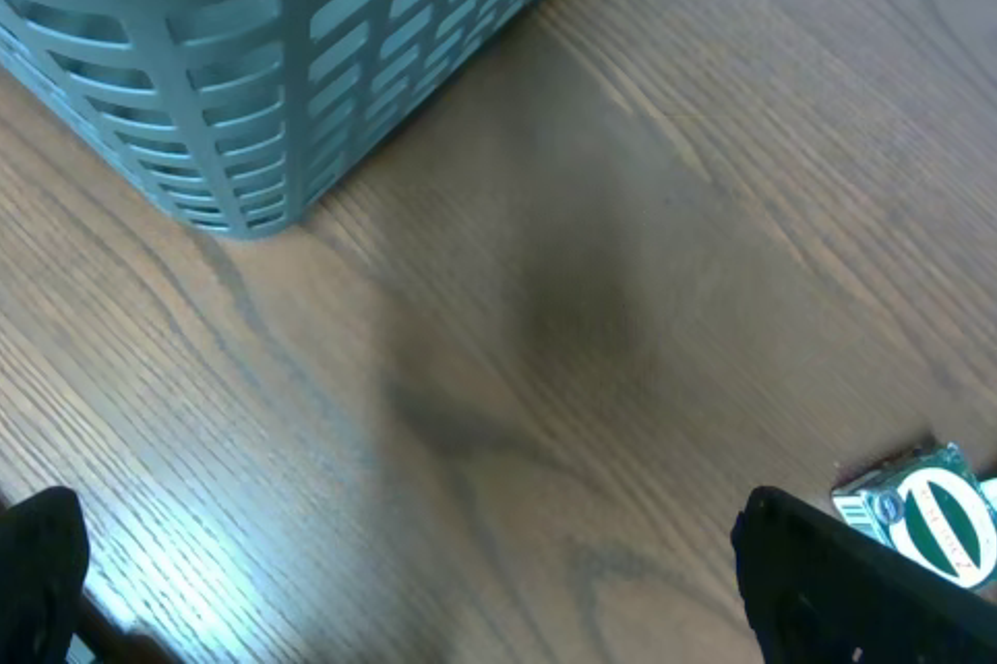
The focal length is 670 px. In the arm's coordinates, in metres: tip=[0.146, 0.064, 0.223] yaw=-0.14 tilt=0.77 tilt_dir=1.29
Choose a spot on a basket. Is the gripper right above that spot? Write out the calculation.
Basket: pixel (228, 44)
Spot straight below the gripper: (336, 512)
Gap right in the image ≈ -0.039 m
Gap up in the image ≈ 0.113 m
Image right, in the arm's axes = (cos(yaw), sin(yaw)) = (cos(-0.14), sin(-0.14)) = (0.990, -0.140)
Image up, in the arm's axes = (-sin(yaw), cos(yaw)) = (0.140, 0.990)
Move = gap right × image right + gap up × image up = -0.039 × (0.990, -0.140) + 0.113 × (0.140, 0.990) = (-0.023, 0.117) m
Goal = tip + move = (0.146, 0.064) + (-0.023, 0.117) = (0.123, 0.181) m
Length of the move = √((-0.023)² + 0.117²) = 0.119 m
Lined up (within 0.02 m)? 0.119 ≥ 0.02, so no
